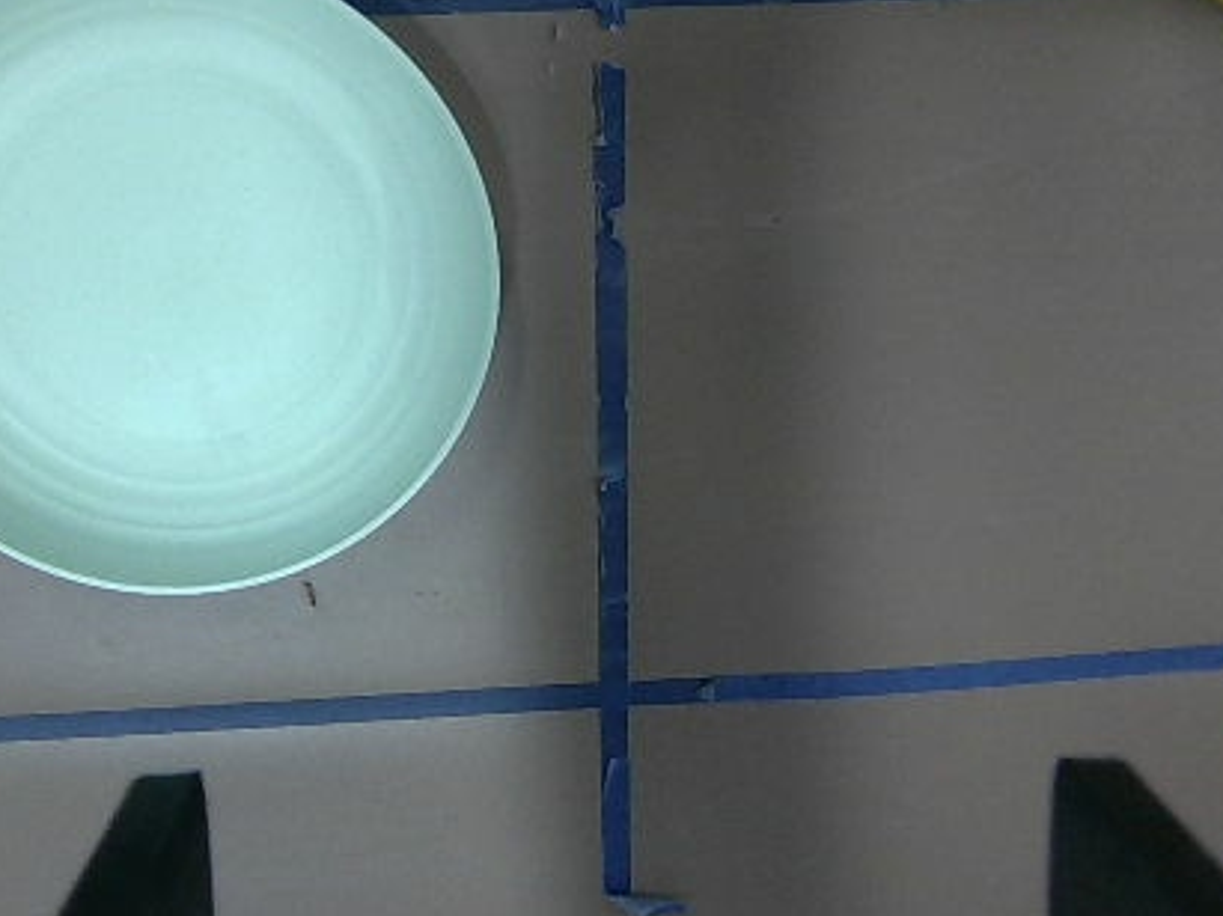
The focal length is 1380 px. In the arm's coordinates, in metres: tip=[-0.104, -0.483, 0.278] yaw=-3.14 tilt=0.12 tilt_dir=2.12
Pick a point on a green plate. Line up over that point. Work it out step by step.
Green plate: at (159, 248)
Going straight down, the gripper lands at: (503, 302)
Error right in the picture ~ -0.106 m
Error up in the picture ~ 0.022 m
Picture right, in the arm's axes = (cos(yaw), sin(yaw)) = (cos(-3.14), sin(-3.14)) = (-1.000, -0.002)
Picture up, in the arm's axes = (-sin(yaw), cos(yaw)) = (0.002, -1.000)
Move = error right * picture right + error up * picture up = -0.106 * (-1.000, -0.002) + 0.022 * (0.002, -1.000) = (0.106, -0.022) m
Goal = tip + move = (-0.104, -0.483) + (0.106, -0.022) = (0.002, -0.505) m
Distance to move = sqrt(0.106**2 + (-0.022)**2) = 0.108 m
Lined up to begin with (within 0.02 m)? 0.108 >= 0.02, so no
